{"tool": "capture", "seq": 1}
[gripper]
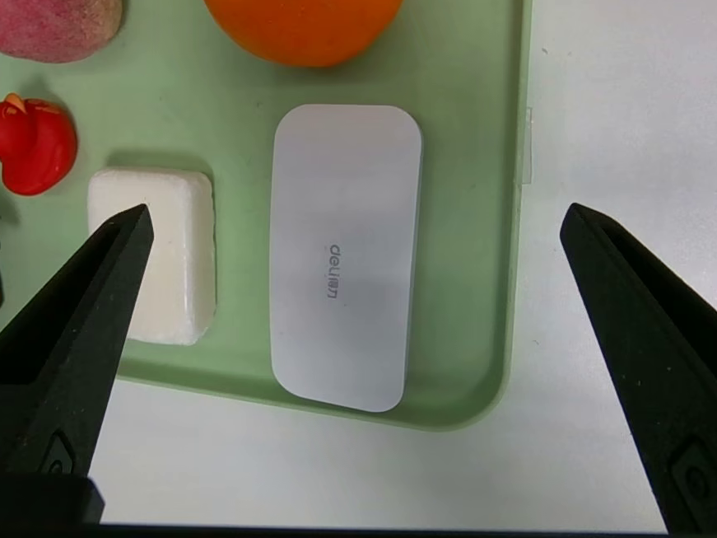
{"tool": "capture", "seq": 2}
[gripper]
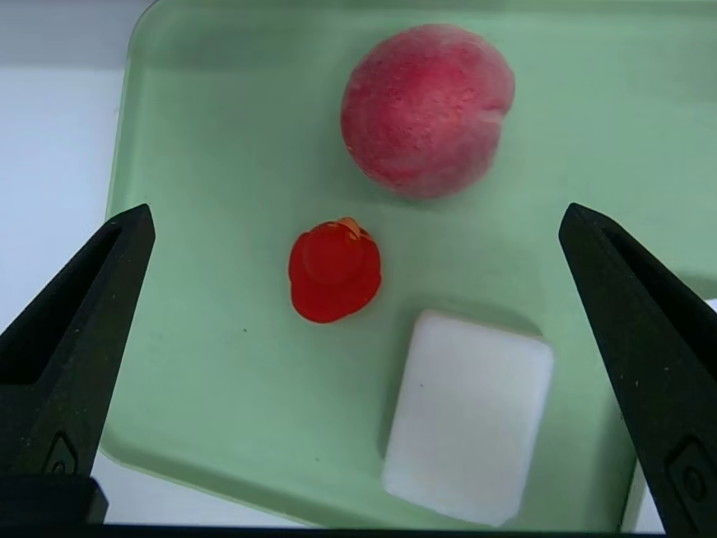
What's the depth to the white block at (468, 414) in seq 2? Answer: Roughly 231 mm from the viewpoint.
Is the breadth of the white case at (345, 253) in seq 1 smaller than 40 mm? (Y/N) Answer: N
